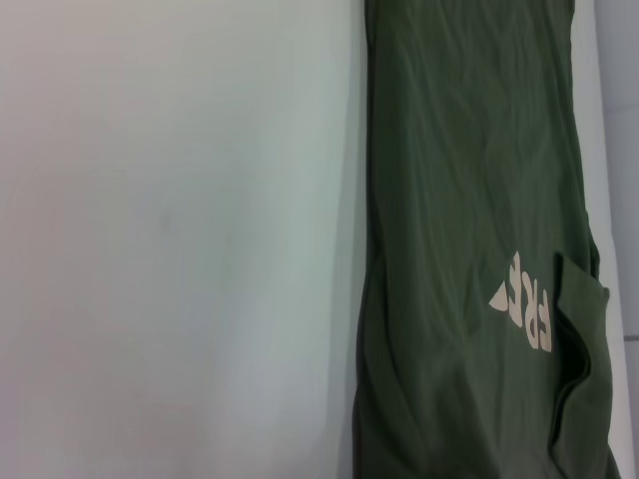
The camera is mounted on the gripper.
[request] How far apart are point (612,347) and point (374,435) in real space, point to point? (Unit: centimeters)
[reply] 62.7 centimeters
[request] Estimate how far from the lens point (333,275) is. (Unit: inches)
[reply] 7.6 inches
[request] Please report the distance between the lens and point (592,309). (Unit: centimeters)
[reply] 49.8 centimeters
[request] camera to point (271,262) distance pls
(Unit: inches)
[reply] 6.5 inches
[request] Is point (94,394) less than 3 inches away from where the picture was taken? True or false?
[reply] false
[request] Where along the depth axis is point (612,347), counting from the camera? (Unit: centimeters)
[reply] 72.9 centimeters
